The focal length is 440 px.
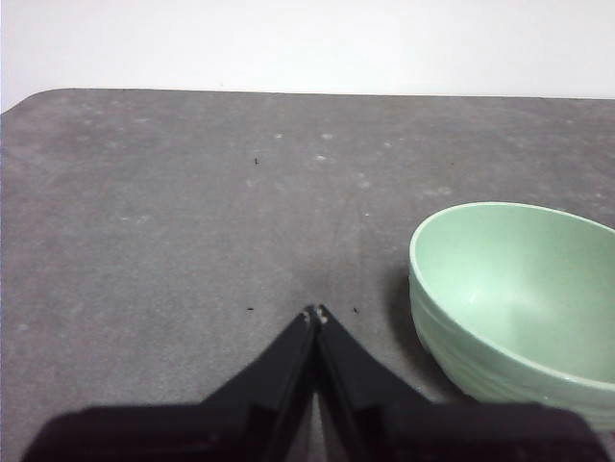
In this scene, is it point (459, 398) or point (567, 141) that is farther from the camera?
point (567, 141)

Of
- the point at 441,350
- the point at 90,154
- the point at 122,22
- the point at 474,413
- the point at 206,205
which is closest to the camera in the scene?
the point at 474,413

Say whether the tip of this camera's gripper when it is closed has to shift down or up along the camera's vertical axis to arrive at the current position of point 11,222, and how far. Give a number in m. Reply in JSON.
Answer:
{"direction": "up", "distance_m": 0.034}

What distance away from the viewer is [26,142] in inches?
20.17

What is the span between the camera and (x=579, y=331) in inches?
10.92

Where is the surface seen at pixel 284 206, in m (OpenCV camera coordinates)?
(-0.029, -0.025, 0.423)

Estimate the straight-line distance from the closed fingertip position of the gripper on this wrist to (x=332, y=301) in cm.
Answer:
18.4

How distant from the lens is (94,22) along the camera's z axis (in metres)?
0.646

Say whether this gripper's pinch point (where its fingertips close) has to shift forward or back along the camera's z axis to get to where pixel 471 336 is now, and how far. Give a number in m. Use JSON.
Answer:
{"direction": "forward", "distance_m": 0.063}

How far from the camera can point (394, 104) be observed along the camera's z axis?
28.52 inches

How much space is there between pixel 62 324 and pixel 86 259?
69mm

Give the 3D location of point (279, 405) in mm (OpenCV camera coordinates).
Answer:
(-6, 31, 78)

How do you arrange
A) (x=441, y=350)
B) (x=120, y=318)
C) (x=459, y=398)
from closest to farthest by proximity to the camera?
(x=441, y=350) → (x=459, y=398) → (x=120, y=318)

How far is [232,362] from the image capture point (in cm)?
26.3

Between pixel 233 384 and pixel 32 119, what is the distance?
636 millimetres

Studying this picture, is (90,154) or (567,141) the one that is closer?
(90,154)

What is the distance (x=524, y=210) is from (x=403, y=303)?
0.104 m

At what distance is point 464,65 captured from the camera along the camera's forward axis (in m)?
0.754

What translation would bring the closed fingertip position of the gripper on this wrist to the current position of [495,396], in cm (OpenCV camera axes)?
(8.5, 5.1, 7.4)

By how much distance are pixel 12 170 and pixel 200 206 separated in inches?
8.21

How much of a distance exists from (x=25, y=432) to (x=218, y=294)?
134 millimetres

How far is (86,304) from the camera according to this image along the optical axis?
296mm

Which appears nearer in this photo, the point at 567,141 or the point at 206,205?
the point at 206,205

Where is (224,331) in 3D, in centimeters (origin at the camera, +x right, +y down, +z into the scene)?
(-5.9, 6.5, 28.3)

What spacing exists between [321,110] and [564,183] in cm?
35.5

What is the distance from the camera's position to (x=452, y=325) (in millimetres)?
204

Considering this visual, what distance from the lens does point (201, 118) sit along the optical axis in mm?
618
